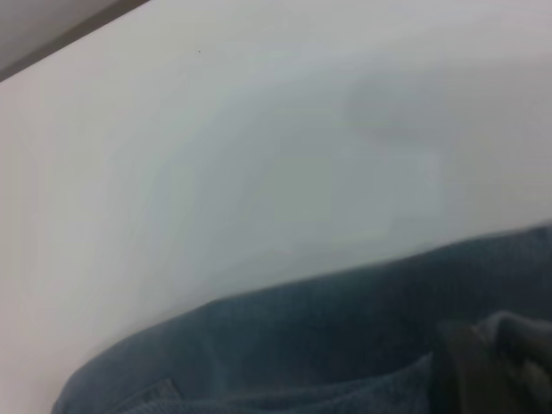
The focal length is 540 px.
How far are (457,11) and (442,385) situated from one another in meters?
0.157

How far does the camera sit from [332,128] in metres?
0.260

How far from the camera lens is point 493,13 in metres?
0.207

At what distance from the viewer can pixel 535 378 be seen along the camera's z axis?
0.109 m

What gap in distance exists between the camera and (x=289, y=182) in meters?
0.280

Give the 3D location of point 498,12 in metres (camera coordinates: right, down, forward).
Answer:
(0.083, -0.073, 0.206)

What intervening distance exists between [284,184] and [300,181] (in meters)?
0.010

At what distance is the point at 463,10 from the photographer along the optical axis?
8.43 inches

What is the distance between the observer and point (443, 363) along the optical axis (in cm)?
11.1

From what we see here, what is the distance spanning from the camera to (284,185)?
0.282m

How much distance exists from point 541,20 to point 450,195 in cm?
7.2

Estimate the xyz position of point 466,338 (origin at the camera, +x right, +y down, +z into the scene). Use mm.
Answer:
(40, 27, 114)

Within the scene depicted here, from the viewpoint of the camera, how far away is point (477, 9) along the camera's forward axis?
211mm

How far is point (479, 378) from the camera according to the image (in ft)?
0.319

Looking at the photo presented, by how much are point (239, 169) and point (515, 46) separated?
150 millimetres

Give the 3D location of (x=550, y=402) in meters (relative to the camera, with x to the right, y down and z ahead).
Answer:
(0.052, 0.037, 0.104)
